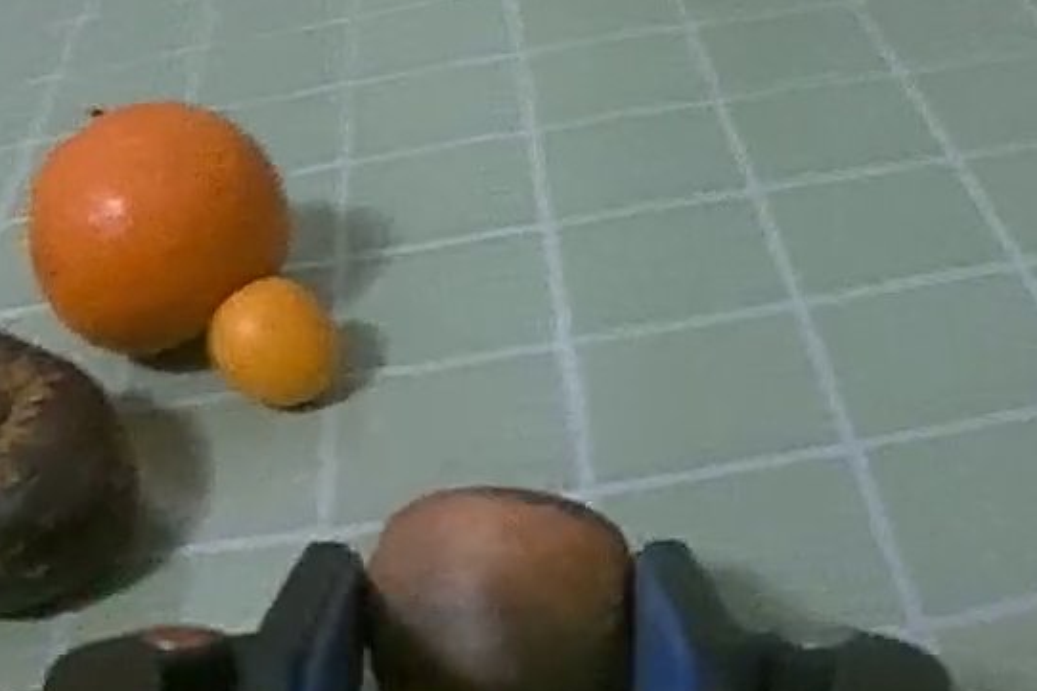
Would an on-camera flash light the orange at x=154, y=213 less strongly than the brown fruit at x=494, y=619?
=> Yes.
Comparing closeness to the camera, which of these claims is a mistake: the orange at x=154, y=213 is nearer or the brown fruit at x=494, y=619 is nearer?
=> The orange is nearer.
Which side of the brown fruit at x=494, y=619, left or right, should a spoon go if it must sit between the brown fruit at x=494, y=619 and the orange at x=154, y=213 in the picture?
=> Left.
If this photo were flipped horizontally, which side of the orange at x=154, y=213 would the brown fruit at x=494, y=619 appear on, left or right?
=> Left.
